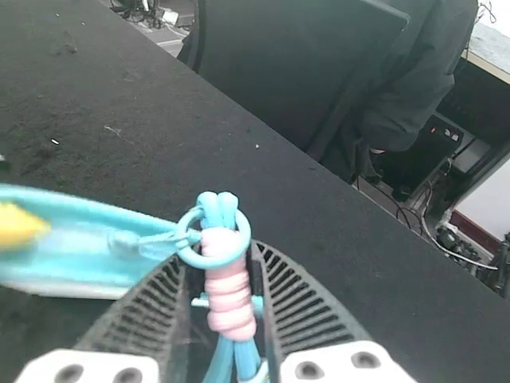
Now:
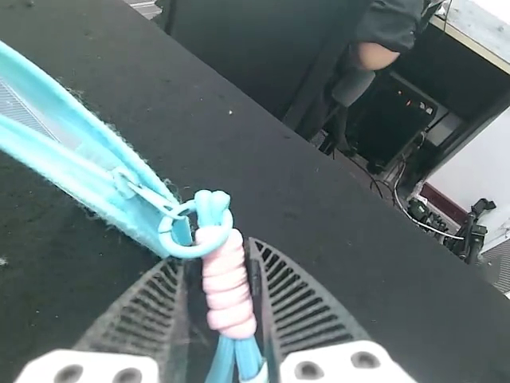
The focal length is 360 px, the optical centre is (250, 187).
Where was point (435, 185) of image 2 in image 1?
[464, 212]
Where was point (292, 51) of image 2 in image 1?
[314, 84]
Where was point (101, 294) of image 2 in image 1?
hidden
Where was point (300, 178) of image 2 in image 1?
[326, 209]
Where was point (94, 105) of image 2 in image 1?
[131, 142]
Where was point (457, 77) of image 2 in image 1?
[483, 104]
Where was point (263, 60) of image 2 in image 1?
[287, 93]
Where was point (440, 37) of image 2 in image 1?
[463, 66]
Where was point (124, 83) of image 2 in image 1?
[158, 121]
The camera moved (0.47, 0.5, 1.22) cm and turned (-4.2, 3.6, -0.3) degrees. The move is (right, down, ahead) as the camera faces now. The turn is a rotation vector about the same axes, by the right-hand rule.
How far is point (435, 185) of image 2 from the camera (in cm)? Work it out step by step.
Same point in image 1: (464, 212)
Lens distortion: small
Without the rotation = (464, 212) rotated by (4.2, -3.6, 0.3) degrees = (434, 186)
Parallax in x = 434 − 435 = -1 px, too small to triangulate
Depth ≈ 155.9 cm
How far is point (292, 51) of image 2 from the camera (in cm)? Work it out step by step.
Same point in image 1: (314, 84)
Lens distortion: small
Without the rotation = (314, 84) rotated by (4.2, -3.6, 0.3) degrees = (293, 56)
Parallax in y = 56 − 51 = 5 px, too small to triangulate
Depth ≈ 67.1 cm
